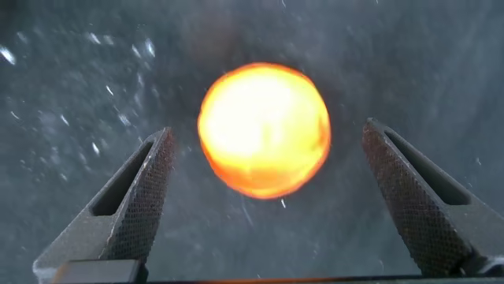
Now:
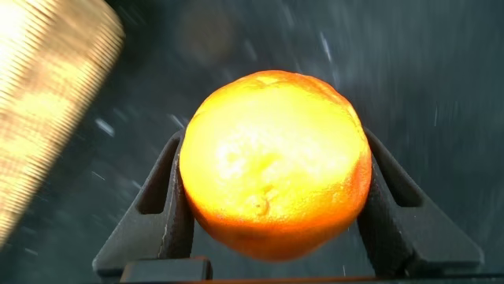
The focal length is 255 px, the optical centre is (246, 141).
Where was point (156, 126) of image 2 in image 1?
[65, 40]
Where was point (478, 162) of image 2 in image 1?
[423, 35]
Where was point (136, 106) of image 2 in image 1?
[35, 18]
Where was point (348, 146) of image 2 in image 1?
moved
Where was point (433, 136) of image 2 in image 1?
[376, 13]
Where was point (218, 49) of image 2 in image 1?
out of view
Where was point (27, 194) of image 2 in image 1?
out of view
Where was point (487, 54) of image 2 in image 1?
out of view
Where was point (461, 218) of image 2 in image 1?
[411, 97]
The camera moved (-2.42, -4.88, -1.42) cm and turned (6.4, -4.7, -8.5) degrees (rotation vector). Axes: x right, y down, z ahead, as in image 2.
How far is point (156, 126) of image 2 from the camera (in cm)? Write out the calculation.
Match in image 1: (65, 40)
Lens distortion: small
Corrected for the turn = (65, 40) rotated by (-6.4, 4.7, 8.5) degrees = (114, 54)
Disparity in y = 54 − 126 = -72 px
Pixels from centre = 54 − 141 = -87 px
Depth = (focal length × move down − pixels from centre × move ahead) / disparity = (255 × (-4.88) − (-87) × (-1.42)) / (-72) = (-1244.4 − 123.54) / (-72) = -1367.94 / (-72) = 19.0 cm
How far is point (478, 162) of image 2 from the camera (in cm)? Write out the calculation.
Match in image 1: (423, 35)
Lens distortion: small
Corrected for the turn = (423, 35) rotated by (-6.4, 4.7, 8.5) degrees = (461, 90)
Disparity in y = 90 − 162 = -72 px
Pixels from centre = 90 − 141 = -51 px
Depth = (focal length × move down − pixels from centre × move ahead) / disparity = (255 × (-4.88) − (-51) × (-1.42)) / (-72) = (-1244.4 − 72.42) / (-72) = -1316.82 / (-72) = 18.3 cm
